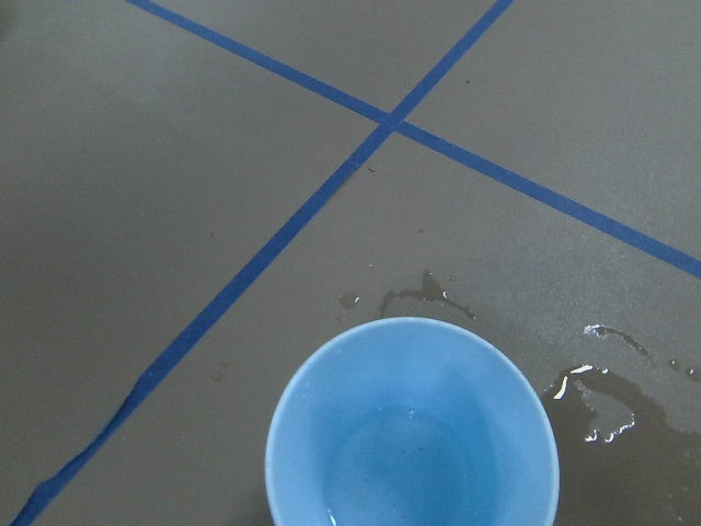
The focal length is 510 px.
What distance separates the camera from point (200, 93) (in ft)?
1.074

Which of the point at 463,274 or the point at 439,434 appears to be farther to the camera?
the point at 463,274

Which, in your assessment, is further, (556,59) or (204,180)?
(556,59)

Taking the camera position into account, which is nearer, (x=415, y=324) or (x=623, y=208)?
(x=415, y=324)

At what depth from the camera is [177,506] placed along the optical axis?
20.5 centimetres

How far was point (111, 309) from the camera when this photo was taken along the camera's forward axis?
0.825 ft

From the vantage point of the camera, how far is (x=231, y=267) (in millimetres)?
261

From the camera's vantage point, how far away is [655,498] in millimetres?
200

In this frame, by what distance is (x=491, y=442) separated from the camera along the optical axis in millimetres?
172

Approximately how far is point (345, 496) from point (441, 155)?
0.190m

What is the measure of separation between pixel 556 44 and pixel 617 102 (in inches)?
2.43

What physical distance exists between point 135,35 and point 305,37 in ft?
0.403

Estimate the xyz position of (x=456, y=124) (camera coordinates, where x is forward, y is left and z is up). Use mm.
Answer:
(305, -64, 82)

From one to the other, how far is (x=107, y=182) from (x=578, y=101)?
28.7 cm

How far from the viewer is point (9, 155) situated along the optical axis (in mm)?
307

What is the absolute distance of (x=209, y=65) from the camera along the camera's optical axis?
1.119ft

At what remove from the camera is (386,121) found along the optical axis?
0.309 metres

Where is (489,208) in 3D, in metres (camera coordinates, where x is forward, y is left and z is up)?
(0.273, -0.075, 0.028)

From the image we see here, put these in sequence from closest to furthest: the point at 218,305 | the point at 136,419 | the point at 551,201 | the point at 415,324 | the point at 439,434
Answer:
the point at 415,324 → the point at 439,434 → the point at 136,419 → the point at 218,305 → the point at 551,201

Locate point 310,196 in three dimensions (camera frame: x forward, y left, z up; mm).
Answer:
(282, 22, 36)

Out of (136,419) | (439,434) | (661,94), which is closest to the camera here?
(439,434)

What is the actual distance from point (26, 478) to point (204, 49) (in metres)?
0.277

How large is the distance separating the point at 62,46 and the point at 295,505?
1.174ft
